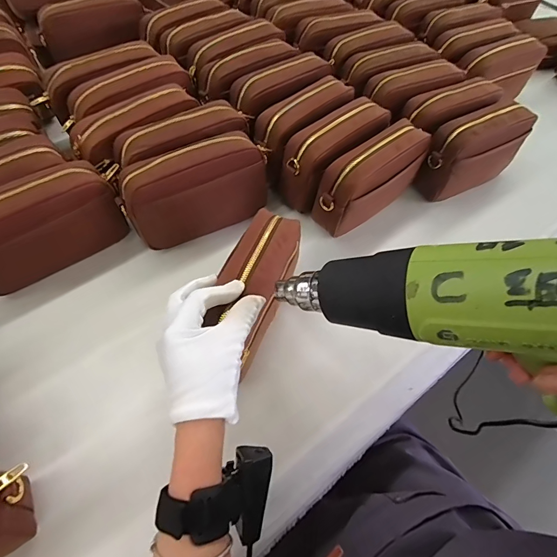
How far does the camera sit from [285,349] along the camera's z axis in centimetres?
45.5

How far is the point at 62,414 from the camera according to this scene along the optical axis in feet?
1.354

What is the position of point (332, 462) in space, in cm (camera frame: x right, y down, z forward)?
(6.1, 20.4, 41.5)

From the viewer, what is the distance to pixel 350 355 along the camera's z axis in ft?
1.520

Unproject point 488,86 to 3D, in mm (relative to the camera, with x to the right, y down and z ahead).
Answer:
(334, -306, 560)

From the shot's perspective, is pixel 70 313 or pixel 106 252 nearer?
pixel 70 313

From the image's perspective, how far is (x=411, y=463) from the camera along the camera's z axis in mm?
525

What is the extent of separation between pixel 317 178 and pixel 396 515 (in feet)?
1.380

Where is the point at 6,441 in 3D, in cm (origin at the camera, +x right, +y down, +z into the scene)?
(-28.5, 17.0, 39.5)

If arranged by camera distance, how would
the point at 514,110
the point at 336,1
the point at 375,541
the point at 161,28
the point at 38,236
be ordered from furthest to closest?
1. the point at 336,1
2. the point at 161,28
3. the point at 514,110
4. the point at 38,236
5. the point at 375,541

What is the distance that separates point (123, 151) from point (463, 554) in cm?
53.5

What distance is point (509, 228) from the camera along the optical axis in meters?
0.892

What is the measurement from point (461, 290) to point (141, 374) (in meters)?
0.358

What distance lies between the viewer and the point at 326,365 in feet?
1.493

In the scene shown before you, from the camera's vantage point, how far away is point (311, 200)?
519mm

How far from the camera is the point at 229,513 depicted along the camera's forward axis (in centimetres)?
30.2

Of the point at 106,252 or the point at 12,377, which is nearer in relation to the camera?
the point at 12,377

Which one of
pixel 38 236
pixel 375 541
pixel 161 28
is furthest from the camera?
pixel 161 28

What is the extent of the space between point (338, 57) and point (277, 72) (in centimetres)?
14.2

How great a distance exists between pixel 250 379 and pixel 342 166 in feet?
0.945

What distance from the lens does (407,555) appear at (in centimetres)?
36.7

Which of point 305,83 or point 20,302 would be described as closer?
point 20,302

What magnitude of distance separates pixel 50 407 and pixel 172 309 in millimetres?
204
